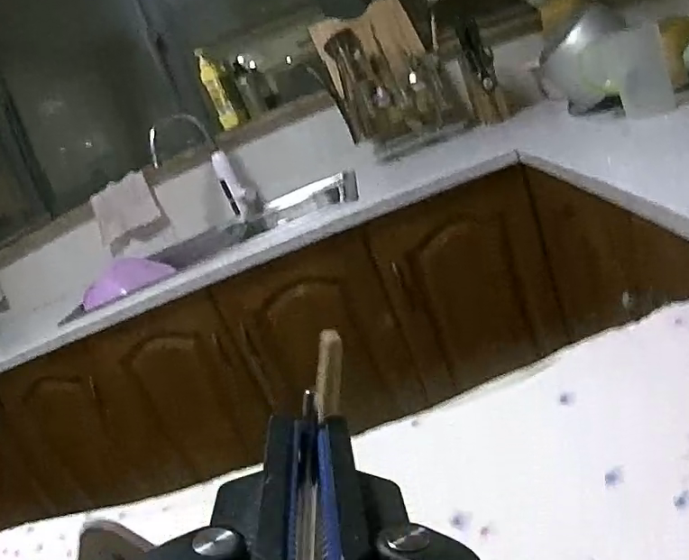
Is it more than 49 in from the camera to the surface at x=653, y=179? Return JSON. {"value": false}
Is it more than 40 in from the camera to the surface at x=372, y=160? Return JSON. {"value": true}
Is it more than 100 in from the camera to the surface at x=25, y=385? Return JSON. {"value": false}
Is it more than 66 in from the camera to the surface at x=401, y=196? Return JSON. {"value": false}
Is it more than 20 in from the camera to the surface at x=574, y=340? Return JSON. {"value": true}
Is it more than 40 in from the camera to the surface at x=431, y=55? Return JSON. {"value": true}
